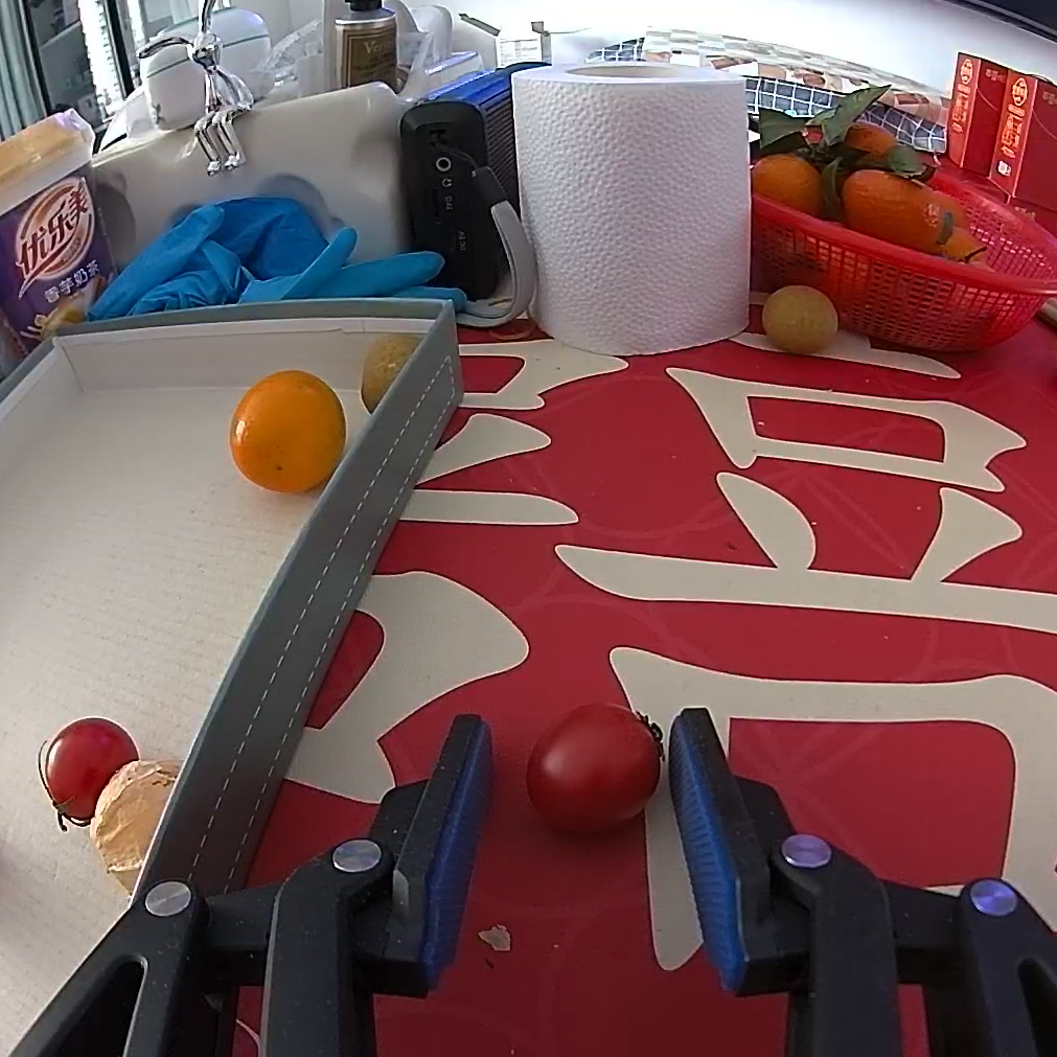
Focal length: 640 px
Moving the red cherry tomato at (593, 767) and the red worktop at (853, 527) only sideways so that one eclipses the other as seen from the camera, which does the eclipsing, the red worktop at (853, 527) or the red cherry tomato at (593, 767)?
The red cherry tomato
A robot ignoring depth compares the image sizes of the loose brownish fruit at (798, 319) and the red cherry tomato at (593, 767). Would it overestimate or underestimate the true size of the loose brownish fruit at (798, 319) relative to the red cherry tomato at (593, 767)?
Underestimate
If this photo were cropped to just its left half, would most of the red worktop at (853, 527) survive the crop?
No
To centre the loose brownish fruit at (798, 319), which direction would be productive to pan, left or right?
Right
If I pad the canvas so the tray at (343, 527) ends up centred, which side needs no padding, left or right?
Right
If x-coordinates increased from the right edge toward the left edge, would the red cherry tomato at (593, 767) have a higher x-coordinate than the red worktop at (853, 527)?
Yes
